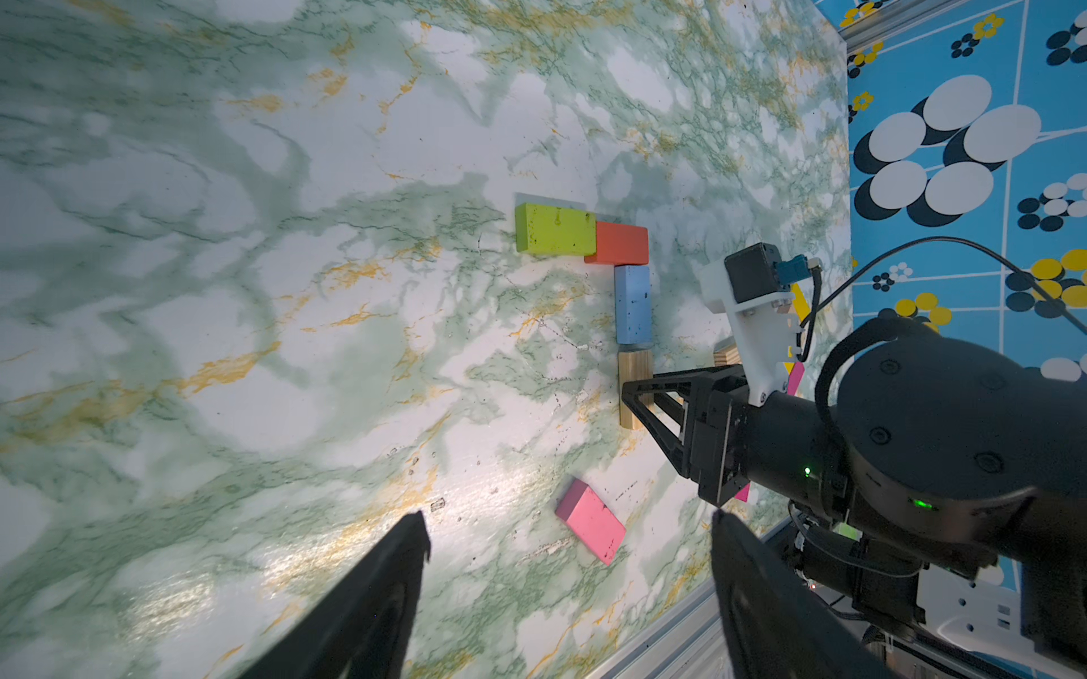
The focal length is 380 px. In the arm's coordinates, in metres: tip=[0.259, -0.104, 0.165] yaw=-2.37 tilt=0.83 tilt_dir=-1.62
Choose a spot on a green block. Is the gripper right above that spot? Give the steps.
Green block: pixel (552, 230)
Spot straight below the gripper: (392, 428)
Gap right in the picture: about 0.097 m
Gap up in the picture: about 0.117 m
Picture right, in the arm's axes = (cos(yaw), sin(yaw)) = (cos(-2.37), sin(-2.37)) = (-0.717, -0.697)
Picture up, in the arm's axes = (-sin(yaw), cos(yaw)) = (0.697, -0.717)
Move = gap right * picture right + gap up * picture up = 0.097 * (-0.717, -0.697) + 0.117 * (0.697, -0.717) = (0.012, -0.151) m
Goal = tip + move = (0.259, -0.104) + (0.012, -0.151) = (0.271, -0.255) m
Distance to move = sqrt(0.012^2 + (-0.151)^2) = 0.151 m
Lined up (within 0.02 m)? 0.151 >= 0.02, so no
